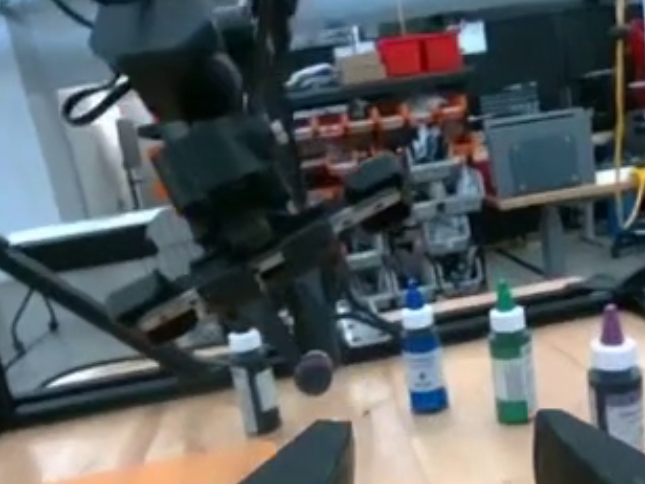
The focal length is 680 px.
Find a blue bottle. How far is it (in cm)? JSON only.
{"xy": [421, 348], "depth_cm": 58.4}
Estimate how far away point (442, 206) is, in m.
2.206
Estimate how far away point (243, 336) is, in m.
0.597
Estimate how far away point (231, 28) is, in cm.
40.8
